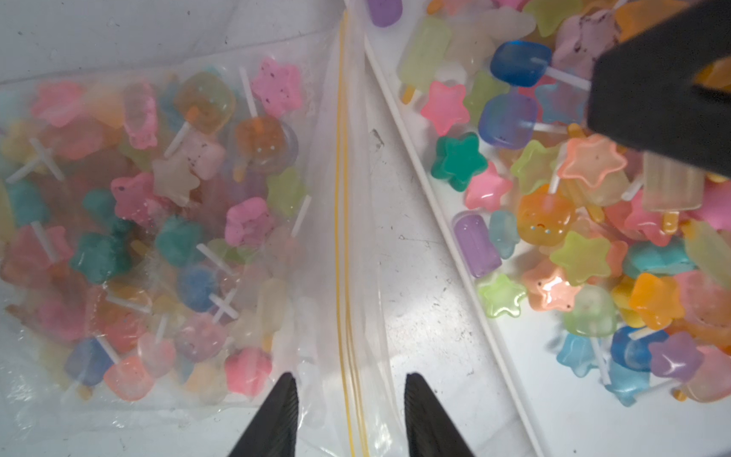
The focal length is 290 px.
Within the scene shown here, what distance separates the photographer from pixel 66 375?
15.0 cm

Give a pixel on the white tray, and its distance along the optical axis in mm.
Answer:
[594,418], 152 mm

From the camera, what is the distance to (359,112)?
13.8 centimetres

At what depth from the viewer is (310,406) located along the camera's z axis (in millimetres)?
153

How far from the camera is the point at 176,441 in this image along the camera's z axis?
161 mm

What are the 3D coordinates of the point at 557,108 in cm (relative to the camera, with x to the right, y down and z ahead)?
(7.8, -4.6, 12.0)

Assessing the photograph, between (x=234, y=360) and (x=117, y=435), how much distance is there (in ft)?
0.305

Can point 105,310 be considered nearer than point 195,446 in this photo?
Yes

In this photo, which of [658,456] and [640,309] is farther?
[658,456]

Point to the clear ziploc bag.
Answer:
[128, 218]

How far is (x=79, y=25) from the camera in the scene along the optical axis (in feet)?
0.442

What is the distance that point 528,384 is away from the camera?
151mm

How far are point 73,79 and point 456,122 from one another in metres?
0.188

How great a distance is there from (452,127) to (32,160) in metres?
0.192

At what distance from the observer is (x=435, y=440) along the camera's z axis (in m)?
0.068

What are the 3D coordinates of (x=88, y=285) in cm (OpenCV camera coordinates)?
(-13.4, 2.6, 13.4)

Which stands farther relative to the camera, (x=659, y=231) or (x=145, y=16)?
(x=145, y=16)

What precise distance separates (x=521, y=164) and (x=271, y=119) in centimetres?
11.1

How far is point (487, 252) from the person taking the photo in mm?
136
